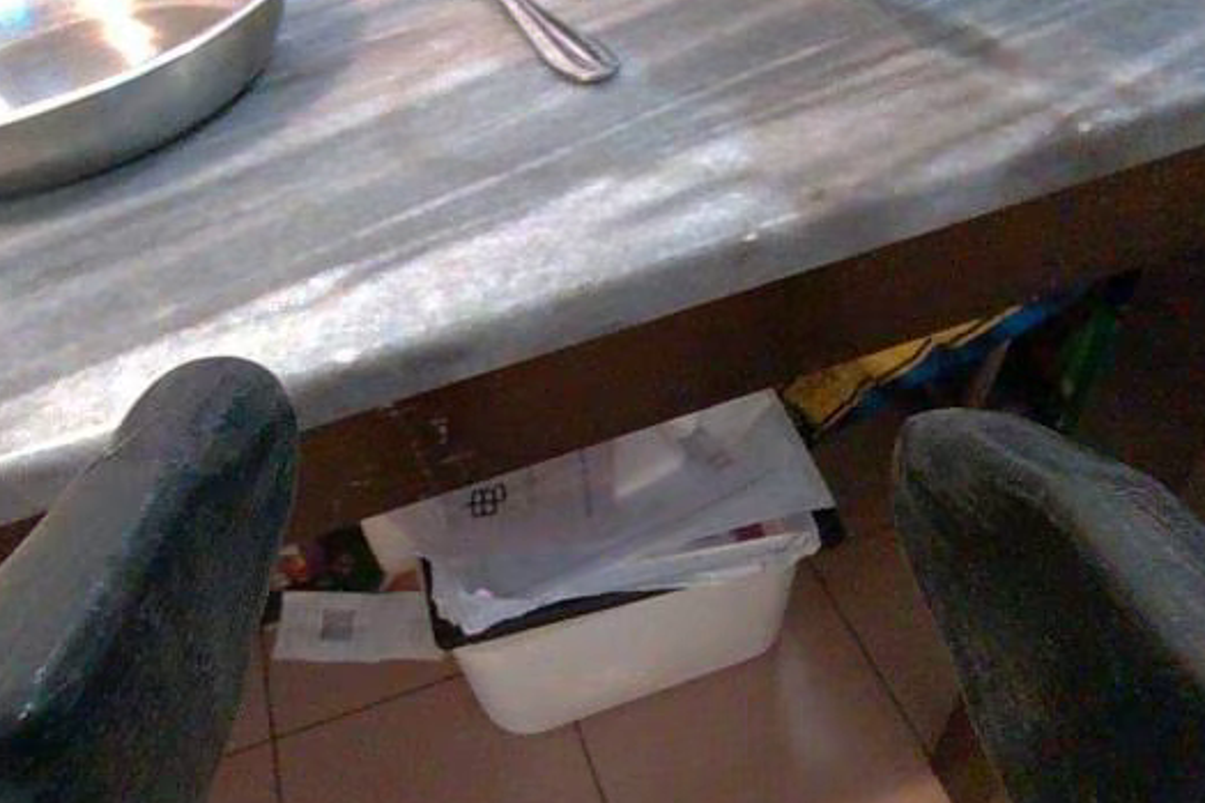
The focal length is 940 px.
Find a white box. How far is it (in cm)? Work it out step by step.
Position in the image: (539, 679)
Endpoints: (476, 695), (783, 614)
Apparent size = sqrt((783 - 476)**2 + (695 - 614)**2) = 318 px
Real size ~ 27.2 cm
Depth = focal length * real size / apparent size = 940 * 27.2 / 318 = 80.4 cm
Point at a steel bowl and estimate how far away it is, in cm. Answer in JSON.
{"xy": [44, 54], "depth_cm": 31.8}
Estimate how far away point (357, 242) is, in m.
0.231
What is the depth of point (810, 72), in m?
0.258
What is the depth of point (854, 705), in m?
0.838
